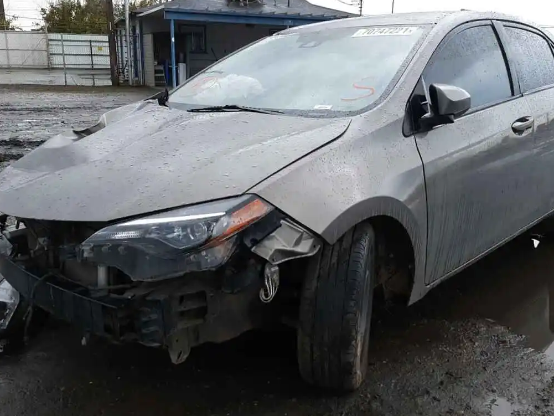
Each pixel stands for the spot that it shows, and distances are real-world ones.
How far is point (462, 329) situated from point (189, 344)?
177 centimetres

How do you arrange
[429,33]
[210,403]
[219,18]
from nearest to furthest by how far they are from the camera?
[210,403] < [429,33] < [219,18]

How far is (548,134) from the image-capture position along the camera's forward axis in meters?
3.81

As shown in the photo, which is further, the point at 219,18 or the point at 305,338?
the point at 219,18

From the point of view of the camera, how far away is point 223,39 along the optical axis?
26.9 meters

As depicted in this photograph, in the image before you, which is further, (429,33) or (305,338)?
(429,33)

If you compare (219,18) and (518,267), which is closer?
(518,267)

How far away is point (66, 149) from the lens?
2798 mm

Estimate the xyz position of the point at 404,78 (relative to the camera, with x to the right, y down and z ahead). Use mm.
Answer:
(621, -628, 2895)

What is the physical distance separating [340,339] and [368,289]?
0.26 metres

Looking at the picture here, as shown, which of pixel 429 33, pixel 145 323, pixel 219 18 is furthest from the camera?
pixel 219 18

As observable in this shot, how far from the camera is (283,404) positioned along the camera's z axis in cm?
253

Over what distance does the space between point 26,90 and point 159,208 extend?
23.4m

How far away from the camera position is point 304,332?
2404mm

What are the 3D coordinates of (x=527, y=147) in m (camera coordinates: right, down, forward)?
(1.50, -0.36, 3.56)

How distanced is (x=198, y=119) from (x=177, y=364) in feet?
3.96

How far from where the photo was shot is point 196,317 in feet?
7.15

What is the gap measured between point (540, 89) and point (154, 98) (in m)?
2.52

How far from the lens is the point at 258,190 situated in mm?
2145

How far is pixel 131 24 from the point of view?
28.4m

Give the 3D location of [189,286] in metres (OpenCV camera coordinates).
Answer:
(-0.32, 0.28, 2.11)

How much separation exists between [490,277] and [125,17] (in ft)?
88.4

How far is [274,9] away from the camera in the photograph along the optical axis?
24039mm
